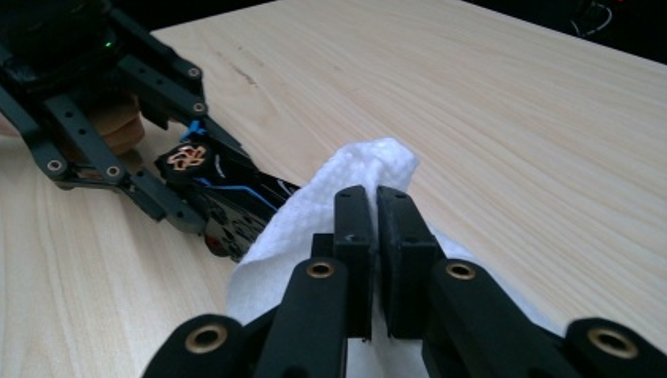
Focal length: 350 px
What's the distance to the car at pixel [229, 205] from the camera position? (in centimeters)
around 14.6cm

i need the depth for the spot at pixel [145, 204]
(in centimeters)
around 16.5cm

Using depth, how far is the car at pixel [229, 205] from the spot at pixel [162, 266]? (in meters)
around 0.076m

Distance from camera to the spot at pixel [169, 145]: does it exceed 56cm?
no

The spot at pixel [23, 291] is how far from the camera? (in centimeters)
around 18.2cm

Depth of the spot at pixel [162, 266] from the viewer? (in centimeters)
around 19.0cm

